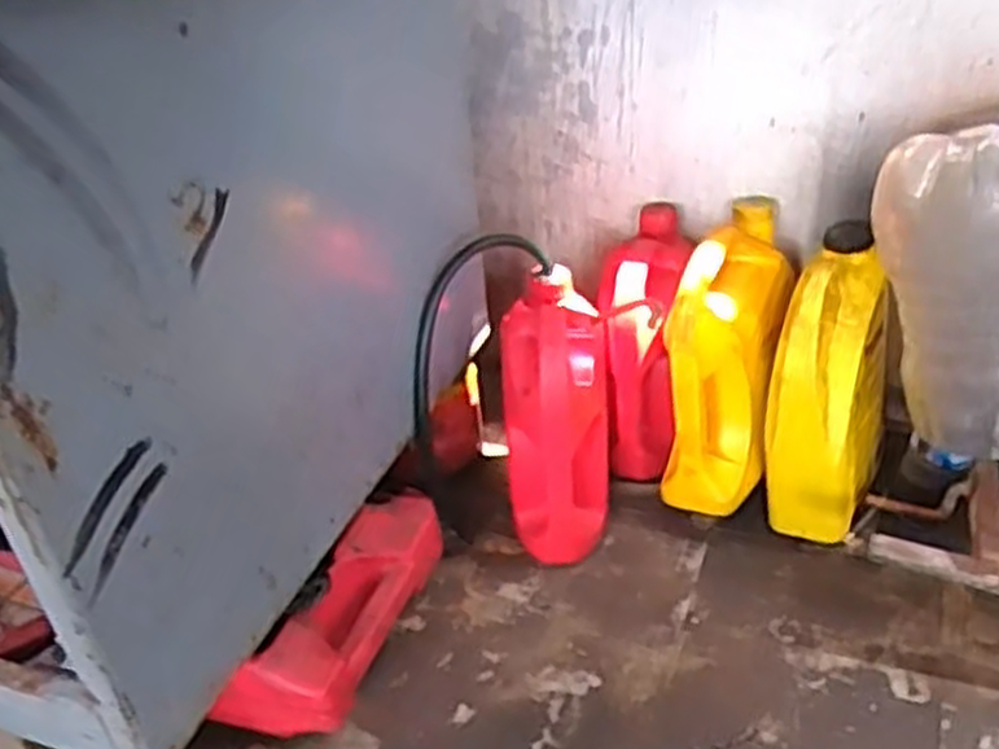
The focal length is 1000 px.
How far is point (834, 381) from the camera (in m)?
1.085
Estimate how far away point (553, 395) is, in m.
1.075
